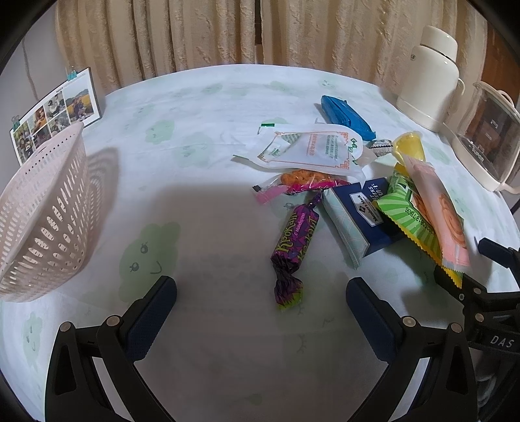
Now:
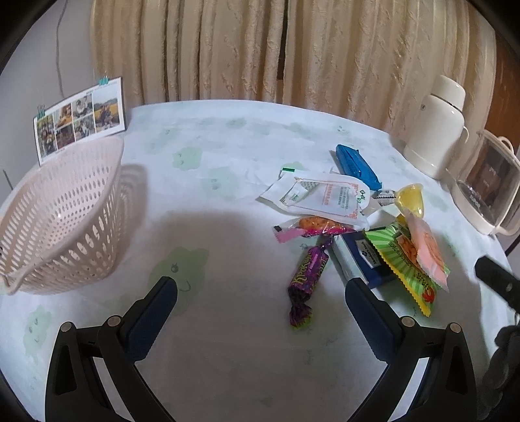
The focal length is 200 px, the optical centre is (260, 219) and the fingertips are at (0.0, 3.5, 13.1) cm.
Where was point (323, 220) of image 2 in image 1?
[309, 174]
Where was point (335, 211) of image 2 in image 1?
[323, 162]
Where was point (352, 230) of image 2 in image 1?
[345, 182]
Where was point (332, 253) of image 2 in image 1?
[324, 211]
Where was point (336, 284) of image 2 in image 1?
[329, 247]
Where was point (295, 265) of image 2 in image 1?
[278, 229]
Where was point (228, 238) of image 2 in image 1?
[201, 206]
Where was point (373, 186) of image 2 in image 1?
[366, 136]
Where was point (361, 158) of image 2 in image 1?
[350, 108]
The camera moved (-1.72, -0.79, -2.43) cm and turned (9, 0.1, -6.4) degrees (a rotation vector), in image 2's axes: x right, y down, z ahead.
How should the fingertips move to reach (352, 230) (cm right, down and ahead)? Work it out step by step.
In image 1: (345, 182)
Lens distortion: small
Without the rotation = (345, 182) rotated by (-9, -0.1, 6.4) degrees = (345, 223)
Disparity in x = 345 - 352 = -7 px, too small to triangulate
Depth by eye ~ 16.6 cm
Right of the camera ~ 8.3 cm
Down from the camera ~ 1.0 cm
Offset = (right, down, depth) - fingertips = (8.3, 1.0, 16.6) - (0.0, 3.5, 13.1) = (8.3, -2.5, 3.5) cm
Would closing now pinch that exact spot? no
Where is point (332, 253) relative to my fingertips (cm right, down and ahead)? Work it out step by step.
In image 1: (324, 211)
Lens distortion: small
Without the rotation = (324, 211) rotated by (-9, -0.1, 6.4) degrees = (323, 250)
Disparity in x = 323 - 332 = -9 px, too small to triangulate
Depth by eye ~ 16.7 cm
Right of the camera ~ 6.4 cm
Down from the camera ~ 3.0 cm
Offset = (right, down, depth) - fingertips = (6.4, 3.0, 16.7) - (0.0, 3.5, 13.1) = (6.4, -0.5, 3.6) cm
Would closing now pinch that exact spot? no
